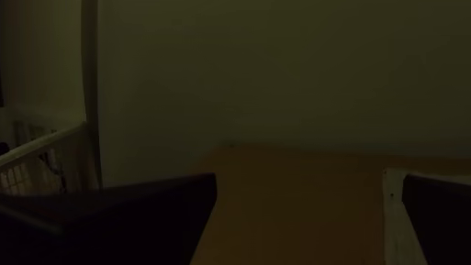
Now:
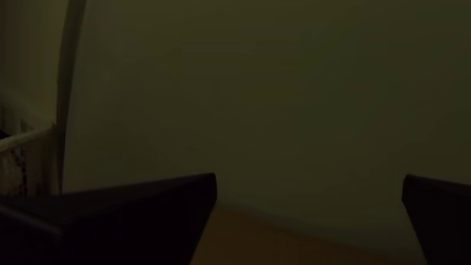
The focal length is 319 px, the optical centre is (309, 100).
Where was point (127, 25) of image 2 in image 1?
[142, 2]
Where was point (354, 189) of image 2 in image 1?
[386, 94]
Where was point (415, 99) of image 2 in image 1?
out of view
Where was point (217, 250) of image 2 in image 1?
[265, 169]
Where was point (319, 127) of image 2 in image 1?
[338, 42]
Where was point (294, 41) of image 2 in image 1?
out of view
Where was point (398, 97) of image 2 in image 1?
out of view
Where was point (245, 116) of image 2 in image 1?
[268, 49]
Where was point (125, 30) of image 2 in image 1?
[141, 7]
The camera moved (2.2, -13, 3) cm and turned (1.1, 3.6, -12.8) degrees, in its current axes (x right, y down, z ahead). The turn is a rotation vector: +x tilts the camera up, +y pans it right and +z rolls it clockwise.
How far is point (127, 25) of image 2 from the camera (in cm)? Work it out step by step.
In image 1: (142, 2)
Lens distortion: too large to triangulate
Estimated depth: about 55.0 cm
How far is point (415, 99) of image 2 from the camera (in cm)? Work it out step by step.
In image 1: out of view, so can't triangulate
Estimated depth: about 51.1 cm
